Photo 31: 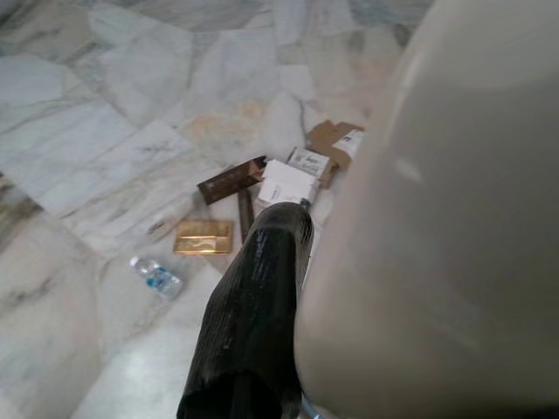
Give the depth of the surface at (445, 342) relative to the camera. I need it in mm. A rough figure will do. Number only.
73
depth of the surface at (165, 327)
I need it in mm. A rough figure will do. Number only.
753
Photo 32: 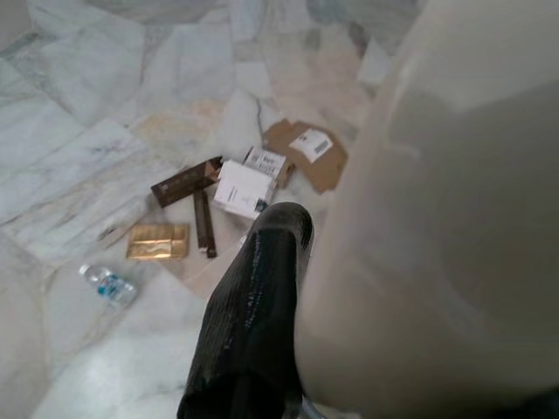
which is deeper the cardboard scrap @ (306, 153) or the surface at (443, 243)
cardboard scrap @ (306, 153)
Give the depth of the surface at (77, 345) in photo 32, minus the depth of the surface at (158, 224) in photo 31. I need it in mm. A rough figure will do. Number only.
-150
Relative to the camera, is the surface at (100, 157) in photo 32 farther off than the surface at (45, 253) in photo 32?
yes
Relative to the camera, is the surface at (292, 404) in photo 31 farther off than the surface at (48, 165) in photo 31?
no
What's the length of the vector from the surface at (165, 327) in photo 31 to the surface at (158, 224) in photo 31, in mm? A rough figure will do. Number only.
248
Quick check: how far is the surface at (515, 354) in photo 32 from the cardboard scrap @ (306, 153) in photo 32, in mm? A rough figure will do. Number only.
901
